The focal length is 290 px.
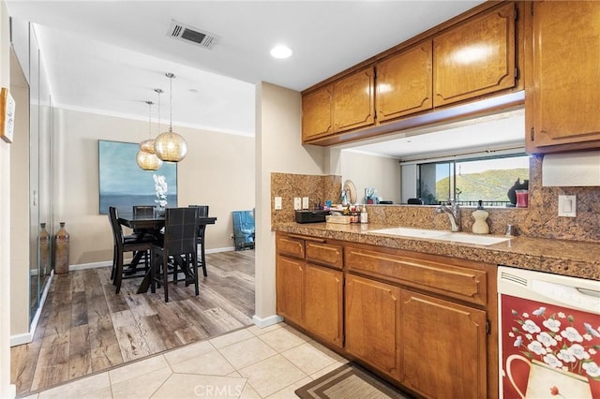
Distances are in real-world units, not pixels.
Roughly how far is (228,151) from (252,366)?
4.87 meters

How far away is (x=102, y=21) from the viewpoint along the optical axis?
1.85m

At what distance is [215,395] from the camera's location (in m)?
1.75

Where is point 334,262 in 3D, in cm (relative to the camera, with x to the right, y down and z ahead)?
(26, 47, 215)

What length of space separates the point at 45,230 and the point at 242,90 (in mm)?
3161

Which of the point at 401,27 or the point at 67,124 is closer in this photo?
the point at 401,27

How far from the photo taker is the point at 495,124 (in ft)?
6.50

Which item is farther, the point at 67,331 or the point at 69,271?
the point at 69,271

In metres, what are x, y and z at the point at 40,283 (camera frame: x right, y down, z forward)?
(-2.78, 0.90, 3.08)

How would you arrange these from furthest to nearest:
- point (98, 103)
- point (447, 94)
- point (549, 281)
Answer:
point (98, 103), point (447, 94), point (549, 281)

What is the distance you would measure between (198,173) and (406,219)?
4.51 meters

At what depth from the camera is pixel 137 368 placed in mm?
2012

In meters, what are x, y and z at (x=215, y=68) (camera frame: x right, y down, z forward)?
(-0.75, -1.16, 2.55)

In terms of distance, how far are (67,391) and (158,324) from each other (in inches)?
37.3

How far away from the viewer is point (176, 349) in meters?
2.26

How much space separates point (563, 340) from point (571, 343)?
0.02 m

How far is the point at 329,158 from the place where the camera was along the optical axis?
3152mm

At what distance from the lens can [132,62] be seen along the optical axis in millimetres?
3117

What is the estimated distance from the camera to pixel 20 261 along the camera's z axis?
7.81 feet

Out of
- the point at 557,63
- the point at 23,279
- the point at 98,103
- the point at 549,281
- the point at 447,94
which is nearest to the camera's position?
the point at 549,281

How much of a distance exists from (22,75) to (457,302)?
11.7 feet

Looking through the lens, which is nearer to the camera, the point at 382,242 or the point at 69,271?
the point at 382,242

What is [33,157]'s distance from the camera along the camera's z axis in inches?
106
